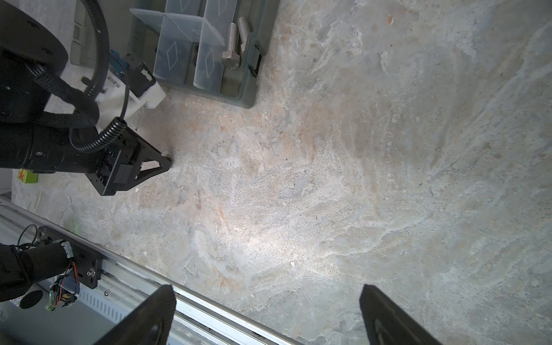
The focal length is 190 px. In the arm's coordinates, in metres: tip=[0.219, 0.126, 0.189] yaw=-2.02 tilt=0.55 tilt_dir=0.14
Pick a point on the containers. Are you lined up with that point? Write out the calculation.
Containers: at (191, 44)
Spot straight below the gripper: (306, 222)
Error right in the picture: about -0.176 m
Error up in the picture: about 0.254 m
Picture right, in the arm's axes = (cos(yaw), sin(yaw)) = (cos(-2.02), sin(-2.02)) = (-0.434, -0.901)
Picture up, in the arm's axes = (-sin(yaw), cos(yaw)) = (0.901, -0.434)
Move = error right * picture right + error up * picture up = -0.176 * (-0.434, -0.901) + 0.254 * (0.901, -0.434) = (0.305, 0.048) m
New position = tip + move = (0.219, 0.126) + (0.305, 0.048) = (0.524, 0.174) m
Length of the move = sqrt(0.305^2 + 0.048^2) = 0.309 m
Lined up (within 0.02 m)? 0.309 >= 0.02, so no
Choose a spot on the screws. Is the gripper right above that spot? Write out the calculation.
Screws: at (234, 39)
Spot straight below the gripper: (306, 222)
Error right in the picture: about -0.095 m
Error up in the picture: about 0.236 m
Picture right, in the arm's axes = (cos(yaw), sin(yaw)) = (cos(-2.02), sin(-2.02)) = (-0.434, -0.901)
Picture up, in the arm's axes = (-sin(yaw), cos(yaw)) = (0.901, -0.434)
Move = error right * picture right + error up * picture up = -0.095 * (-0.434, -0.901) + 0.236 * (0.901, -0.434) = (0.254, -0.017) m
New position = tip + move = (0.219, 0.126) + (0.254, -0.017) = (0.473, 0.109) m
Length of the move = sqrt(0.254^2 + (-0.017)^2) = 0.255 m
Lined up (within 0.02 m)? 0.255 >= 0.02, so no
